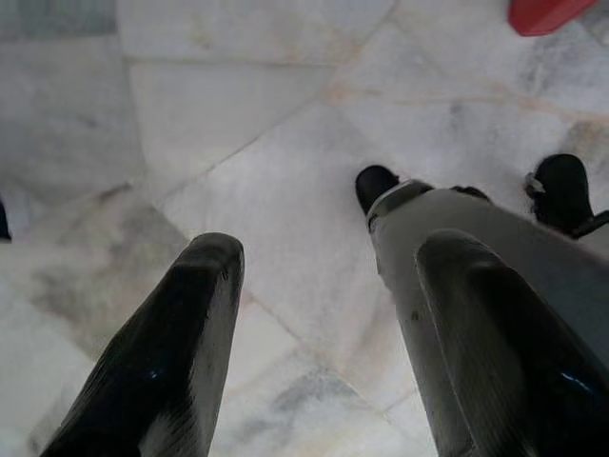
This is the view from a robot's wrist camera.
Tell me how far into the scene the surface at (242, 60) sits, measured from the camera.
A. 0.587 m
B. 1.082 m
A
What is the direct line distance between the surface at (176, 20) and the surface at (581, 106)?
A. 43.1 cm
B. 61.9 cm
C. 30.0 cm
B
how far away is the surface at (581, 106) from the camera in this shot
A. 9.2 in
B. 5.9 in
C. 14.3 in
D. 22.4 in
D
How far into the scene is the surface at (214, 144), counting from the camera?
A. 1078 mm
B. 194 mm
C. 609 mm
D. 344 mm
C
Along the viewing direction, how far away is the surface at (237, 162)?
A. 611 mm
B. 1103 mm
A
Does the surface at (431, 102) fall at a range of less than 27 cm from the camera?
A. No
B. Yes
A
